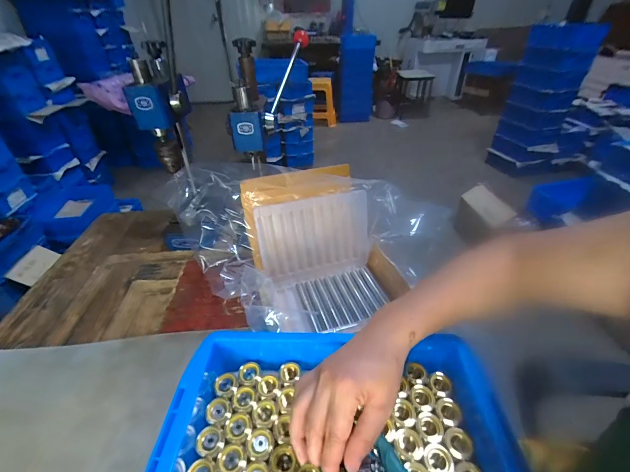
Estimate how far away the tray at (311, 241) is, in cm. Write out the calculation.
Edges: (258, 246), (367, 226)
Physical size: about 21.8 cm
Apparent size = sqrt((367 - 258)^2 + (246 - 226)^2) = 111 px
Focal length: about 300 px
Depth = focal length * physical size / apparent size = 300 * 21.8 / 111 = 58.9 cm
